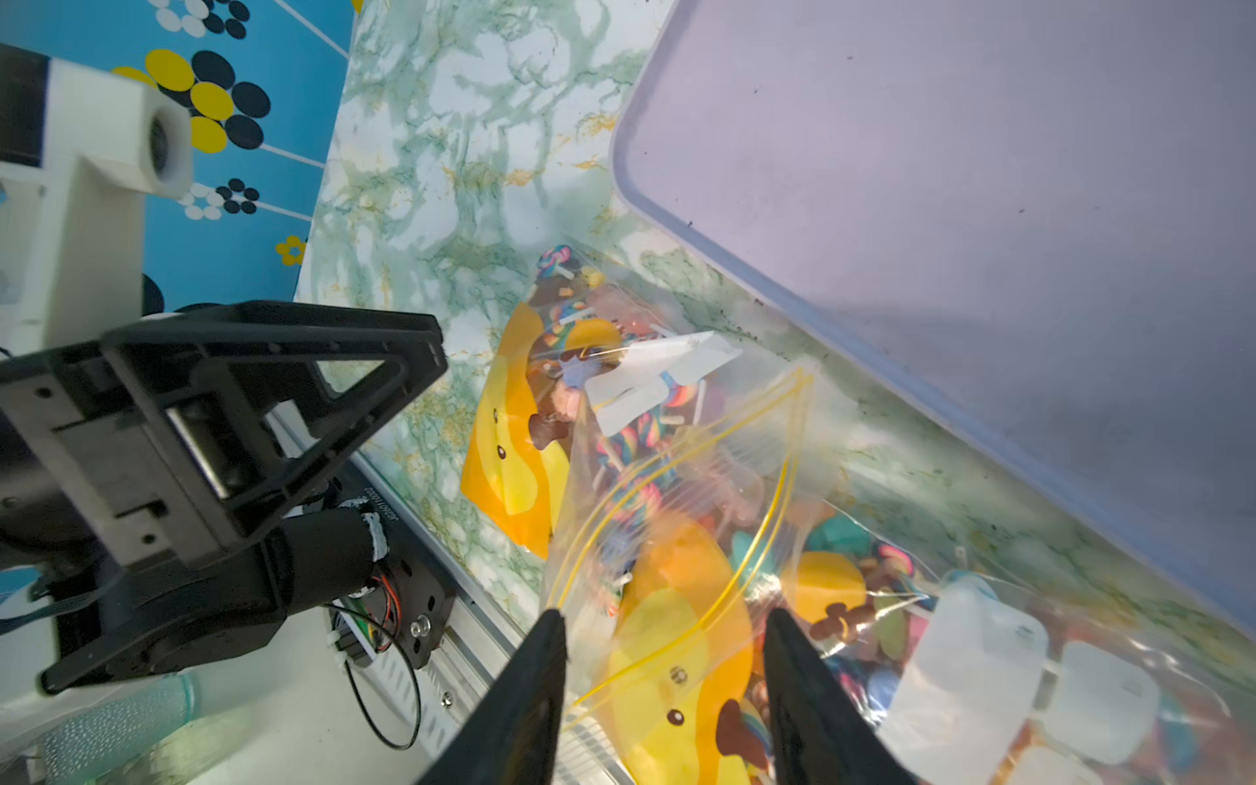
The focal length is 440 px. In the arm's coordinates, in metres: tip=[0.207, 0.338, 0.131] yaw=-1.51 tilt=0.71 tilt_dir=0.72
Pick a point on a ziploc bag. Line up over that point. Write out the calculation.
Ziploc bag: at (678, 541)
Going straight down, the gripper lands at: (759, 538)
Error right in the image: about -0.033 m
Error up in the image: about -0.004 m
Image right, in the arm's axes = (cos(yaw), sin(yaw)) = (cos(-1.51), sin(-1.51)) = (0.061, -0.998)
Image up, in the arm's axes = (-sin(yaw), cos(yaw)) = (0.998, 0.061)
Move = error right * image right + error up * image up = -0.033 * (0.061, -0.998) + (-0.004) * (0.998, 0.061) = (-0.006, 0.033) m
Goal = tip + move = (0.207, 0.338) + (-0.006, 0.033) = (0.201, 0.371) m
Length of the move = sqrt((-0.006)^2 + 0.033^2) = 0.034 m
Lined up already (within 0.02 m)? 0.034 >= 0.02, so no
